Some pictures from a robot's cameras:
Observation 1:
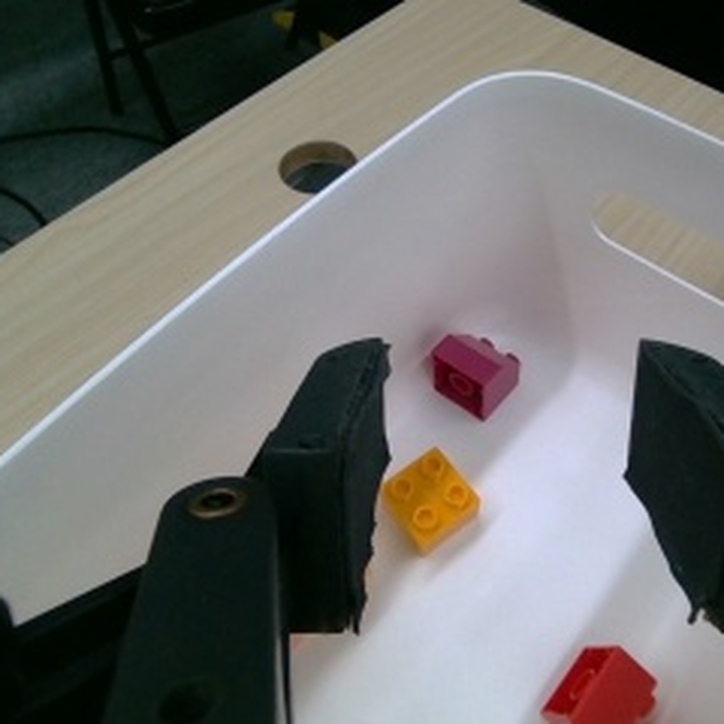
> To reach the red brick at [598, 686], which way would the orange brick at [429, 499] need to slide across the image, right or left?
right
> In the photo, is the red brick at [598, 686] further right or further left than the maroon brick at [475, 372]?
right
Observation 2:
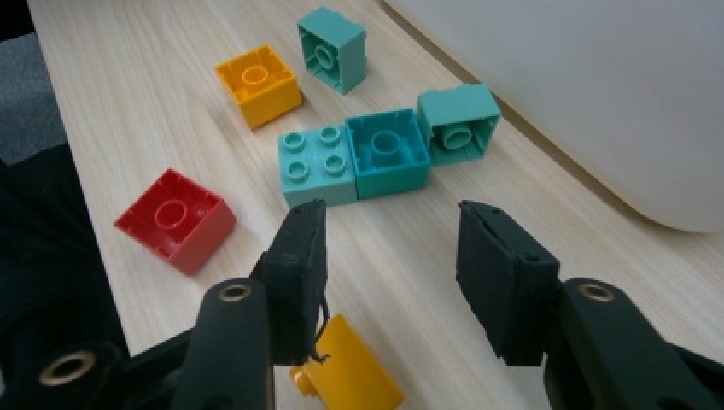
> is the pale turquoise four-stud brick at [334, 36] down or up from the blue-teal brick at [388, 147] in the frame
up
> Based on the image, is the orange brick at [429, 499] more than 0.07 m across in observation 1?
no
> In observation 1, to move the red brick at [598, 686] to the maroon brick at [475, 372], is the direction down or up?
up
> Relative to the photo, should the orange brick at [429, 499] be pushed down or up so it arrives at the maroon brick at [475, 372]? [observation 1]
up
